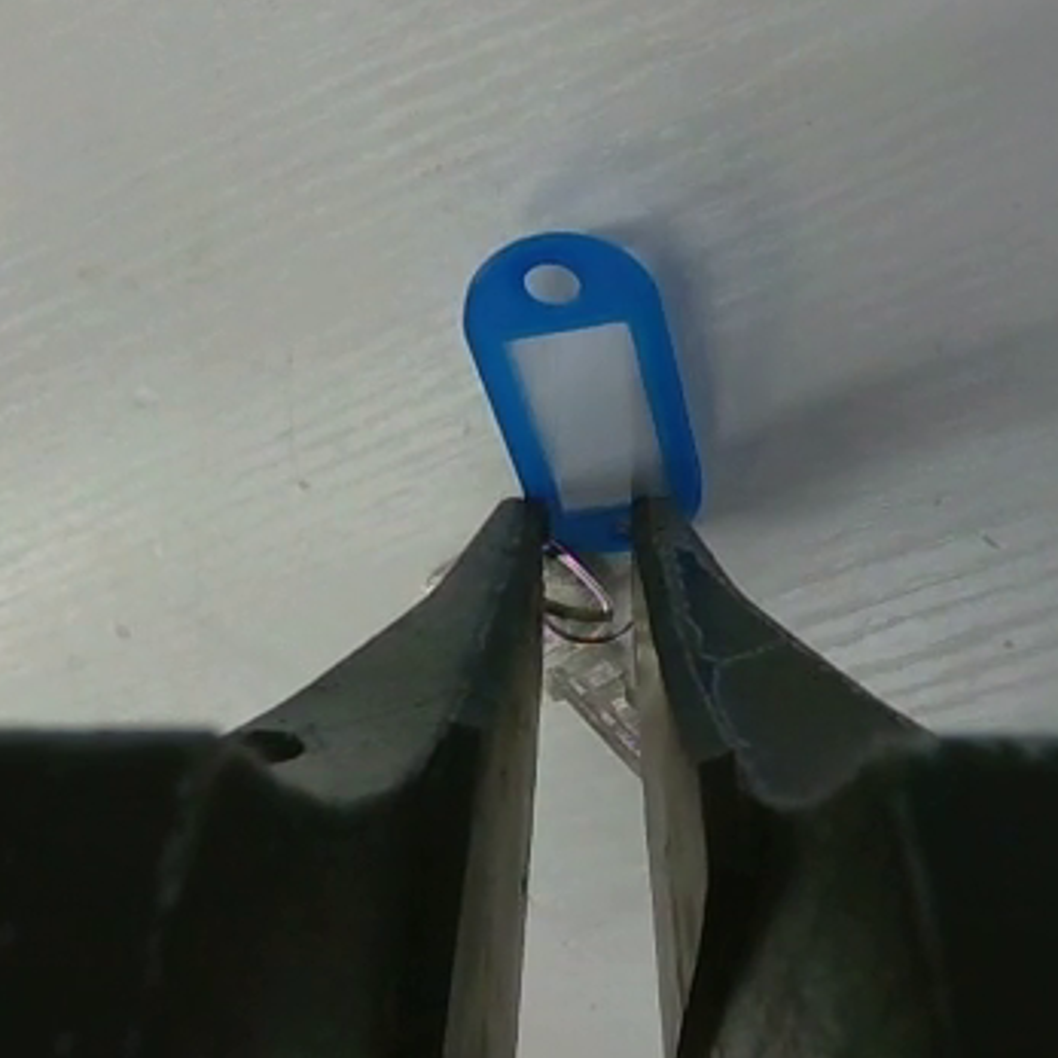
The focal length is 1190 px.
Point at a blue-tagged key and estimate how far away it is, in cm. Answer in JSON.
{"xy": [574, 349], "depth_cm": 14.2}
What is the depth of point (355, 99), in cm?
13.9
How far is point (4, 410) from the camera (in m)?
0.162
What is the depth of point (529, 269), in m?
0.137
